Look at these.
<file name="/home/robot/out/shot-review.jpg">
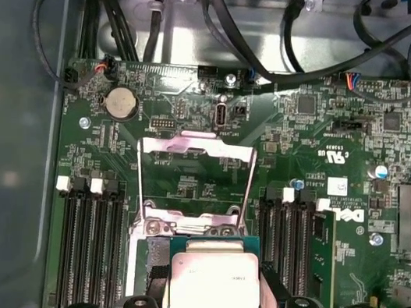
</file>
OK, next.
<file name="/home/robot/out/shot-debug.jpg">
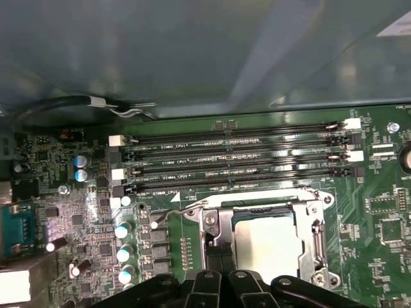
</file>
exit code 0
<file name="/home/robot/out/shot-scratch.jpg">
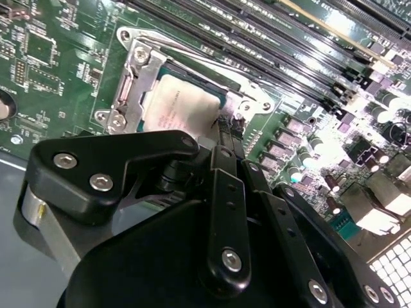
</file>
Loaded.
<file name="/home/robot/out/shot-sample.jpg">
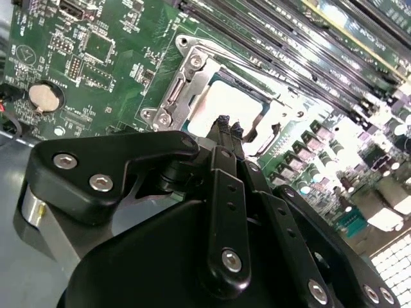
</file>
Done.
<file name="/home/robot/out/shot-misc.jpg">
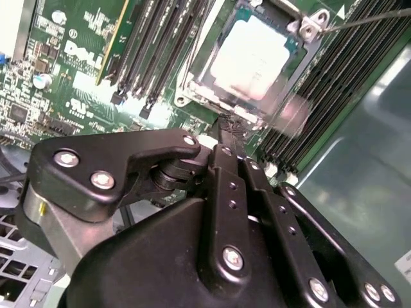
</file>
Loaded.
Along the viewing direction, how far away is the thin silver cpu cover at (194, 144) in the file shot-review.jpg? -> 8.0 inches.
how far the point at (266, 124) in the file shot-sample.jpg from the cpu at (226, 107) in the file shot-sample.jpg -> 1.2 inches.
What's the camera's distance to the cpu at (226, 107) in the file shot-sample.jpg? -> 6.7 inches.
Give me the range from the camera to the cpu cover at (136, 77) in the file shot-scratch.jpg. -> 6.0 inches.
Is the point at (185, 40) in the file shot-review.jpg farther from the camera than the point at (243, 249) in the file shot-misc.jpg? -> Yes.
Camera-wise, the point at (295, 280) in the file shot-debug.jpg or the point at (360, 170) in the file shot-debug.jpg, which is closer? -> The point at (295, 280) in the file shot-debug.jpg.
